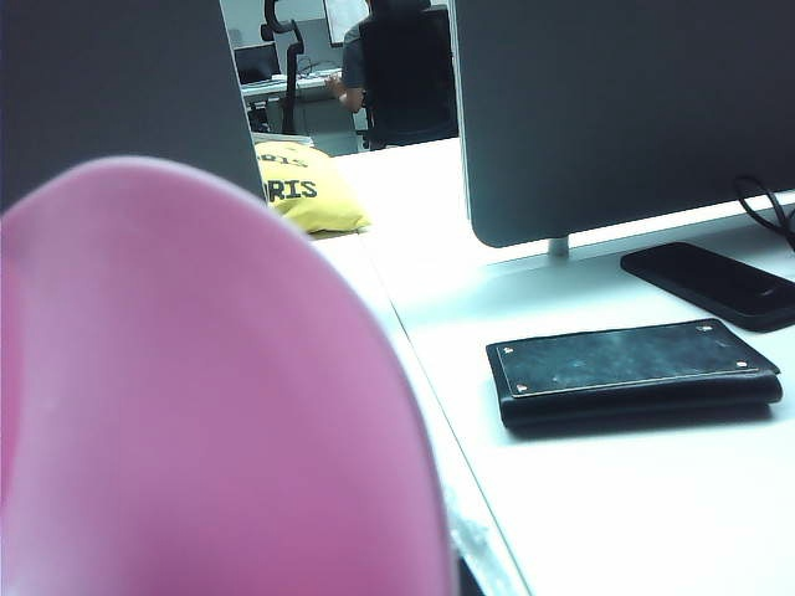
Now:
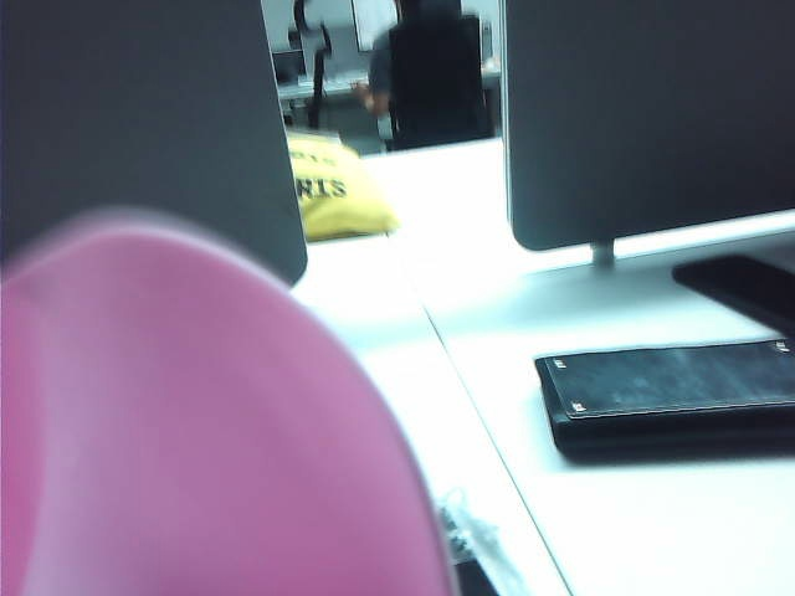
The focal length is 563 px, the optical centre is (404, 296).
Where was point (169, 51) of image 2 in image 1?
[138, 67]
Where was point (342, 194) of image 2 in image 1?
[312, 194]
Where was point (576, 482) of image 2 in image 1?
[522, 454]
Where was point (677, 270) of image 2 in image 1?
[625, 259]
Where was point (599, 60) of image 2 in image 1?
[545, 65]
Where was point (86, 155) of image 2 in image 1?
[62, 168]
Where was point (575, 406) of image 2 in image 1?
[519, 387]
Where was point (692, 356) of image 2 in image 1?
[625, 338]
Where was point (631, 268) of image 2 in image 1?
[583, 259]
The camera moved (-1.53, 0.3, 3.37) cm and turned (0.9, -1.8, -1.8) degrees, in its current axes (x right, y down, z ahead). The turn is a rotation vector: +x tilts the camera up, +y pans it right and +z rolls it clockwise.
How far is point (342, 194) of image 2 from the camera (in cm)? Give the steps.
Match in image 1: (312, 194)
Lens distortion: small
Corrected for the turn = (312, 194) rotated by (-0.9, 1.8, 1.8) degrees = (333, 201)
Parallax in x = 333 - 342 = -9 px, too small to triangulate
Depth by eye ≈ 72.8 cm
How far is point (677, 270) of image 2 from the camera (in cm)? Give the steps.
Match in image 1: (625, 259)
Lens distortion: small
Corrected for the turn = (625, 259) rotated by (-0.9, 1.8, 1.8) degrees = (646, 275)
Parallax in x = 646 - 677 = -31 px
Pixels from centre = 646 - 404 = 242 px
Depth = (focal length × move right - pixels from centre × move ahead) / parallax = (563 × (-1.53) - 242 × 3.37) / (-31) = (-861.39 - 815.54) / (-31) = -1676.93 / (-31) = 54.1 cm
